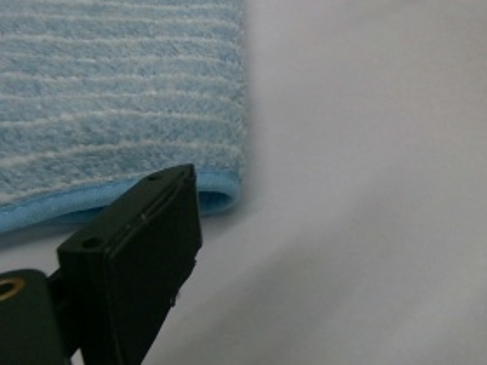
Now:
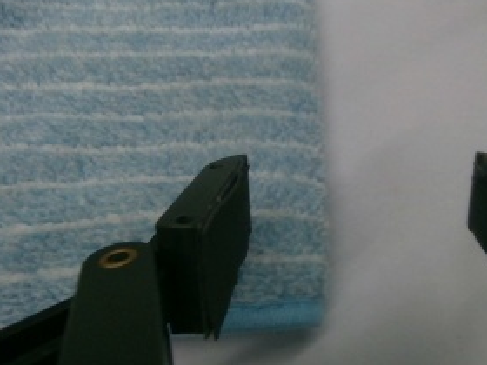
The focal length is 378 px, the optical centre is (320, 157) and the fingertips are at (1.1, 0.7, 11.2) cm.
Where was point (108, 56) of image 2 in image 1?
[67, 18]
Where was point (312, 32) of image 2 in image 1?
[239, 12]
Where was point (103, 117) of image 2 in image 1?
[60, 58]
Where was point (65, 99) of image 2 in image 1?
[26, 45]
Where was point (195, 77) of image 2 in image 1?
[141, 35]
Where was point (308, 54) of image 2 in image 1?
[236, 25]
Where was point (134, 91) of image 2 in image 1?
[88, 42]
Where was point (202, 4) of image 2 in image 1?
out of view
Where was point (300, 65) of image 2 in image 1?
[228, 31]
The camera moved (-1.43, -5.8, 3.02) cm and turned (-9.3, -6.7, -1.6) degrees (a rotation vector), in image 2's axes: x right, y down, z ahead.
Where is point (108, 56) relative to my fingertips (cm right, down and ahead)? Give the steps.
Match in image 1: (67, 18)
Lens distortion: small
With the camera's turn undone = (67, 18) rotated by (9.3, 6.7, 1.6) degrees = (115, -51)
Disparity in y = -51 - 56 = -107 px
Pixels from centre = -51 - 157 = -208 px
Depth = (focal length × move down - pixels from centre × move ahead) / disparity = (378 × (-5.8) - (-208) × 3.02) / (-107) = (-2192.4 - (-628.16)) / (-107) = -1564.24 / (-107) = 14.6 cm
Right of the camera = (x - centre x) × depth / focal length = (108 - 320) × 14.6 / 378 = -8.2 cm
Down from the camera = (y - centre y) × depth / focal length = (56 - 157) × 14.6 / 378 = -3.9 cm
Offset = (right, down, depth) - fingertips = (-8.2, -3.9, 14.6) - (1.1, 0.7, 11.2) = (-9.3, -4.6, 3.4) cm
Is that point where the fingertips would close? no
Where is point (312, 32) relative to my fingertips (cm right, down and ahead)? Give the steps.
Match in image 1: (239, 12)
Lens distortion: small
With the camera's turn undone = (239, 12) rotated by (9.3, 6.7, 1.6) degrees = (285, -62)
Disparity in y = -62 - 32 = -94 px
Pixels from centre = -62 - 157 = -219 px
Depth = (focal length × move down - pixels from centre × move ahead) / disparity = (378 × (-5.8) - (-219) × 3.02) / (-94) = (-2192.4 - (-661.38)) / (-94) = -1531.02 / (-94) = 16.3 cm
Right of the camera = (x - centre x) × depth / focal length = (312 - 320) × 16.3 / 378 = -0.3 cm
Down from the camera = (y - centre y) × depth / focal length = (32 - 157) × 16.3 / 378 = -5.4 cm
Offset = (right, down, depth) - fingertips = (-0.3, -5.4, 16.3) - (1.1, 0.7, 11.2) = (-1.4, -6.1, 5.1) cm
Is that point where the fingertips would close? no
